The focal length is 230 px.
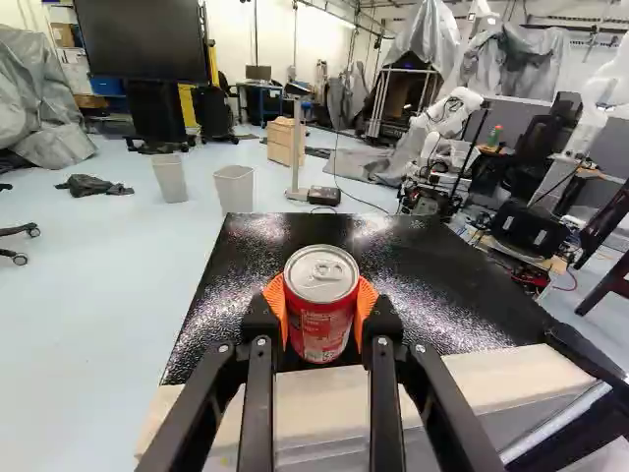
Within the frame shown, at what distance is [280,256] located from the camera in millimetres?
390

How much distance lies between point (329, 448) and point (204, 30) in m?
4.099

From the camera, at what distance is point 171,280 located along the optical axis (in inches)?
54.24

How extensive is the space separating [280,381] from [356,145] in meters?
5.743

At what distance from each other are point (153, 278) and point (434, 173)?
2.304 metres

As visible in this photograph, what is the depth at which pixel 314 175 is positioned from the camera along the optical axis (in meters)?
3.337

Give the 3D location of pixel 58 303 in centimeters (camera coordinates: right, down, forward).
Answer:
(-134.8, 29.4, 116.0)

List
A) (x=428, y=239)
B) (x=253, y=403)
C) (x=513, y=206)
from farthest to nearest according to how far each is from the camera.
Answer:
(x=513, y=206), (x=428, y=239), (x=253, y=403)

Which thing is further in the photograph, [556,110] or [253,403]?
[556,110]

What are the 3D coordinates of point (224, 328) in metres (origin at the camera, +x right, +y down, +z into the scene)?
(-0.113, 0.095, 0.268)

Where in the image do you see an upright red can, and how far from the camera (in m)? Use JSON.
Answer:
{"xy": [323, 329], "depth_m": 0.182}

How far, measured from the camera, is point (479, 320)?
0.978ft

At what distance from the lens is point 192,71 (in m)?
2.965

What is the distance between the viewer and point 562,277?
180.1 cm

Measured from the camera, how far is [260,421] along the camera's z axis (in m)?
0.089

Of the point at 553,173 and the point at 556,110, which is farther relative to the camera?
the point at 556,110

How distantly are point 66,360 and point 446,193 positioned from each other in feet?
8.823

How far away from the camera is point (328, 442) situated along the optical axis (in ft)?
0.612
